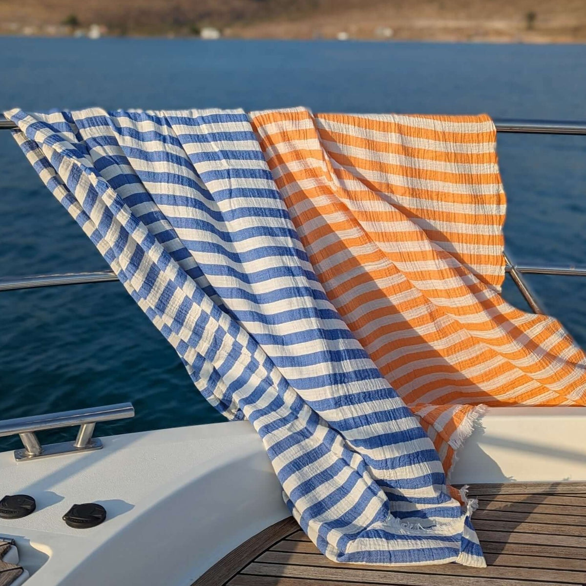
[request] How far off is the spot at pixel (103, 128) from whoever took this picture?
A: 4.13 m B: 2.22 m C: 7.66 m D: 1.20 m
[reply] B
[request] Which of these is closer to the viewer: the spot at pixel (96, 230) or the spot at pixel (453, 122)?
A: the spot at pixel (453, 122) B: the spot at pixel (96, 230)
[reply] B
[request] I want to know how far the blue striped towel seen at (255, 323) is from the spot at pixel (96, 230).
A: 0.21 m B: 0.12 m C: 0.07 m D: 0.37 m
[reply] D
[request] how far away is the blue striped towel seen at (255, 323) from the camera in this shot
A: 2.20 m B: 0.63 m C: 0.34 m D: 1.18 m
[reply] A
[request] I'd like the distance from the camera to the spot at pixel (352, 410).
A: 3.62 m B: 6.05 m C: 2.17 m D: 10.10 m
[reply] C
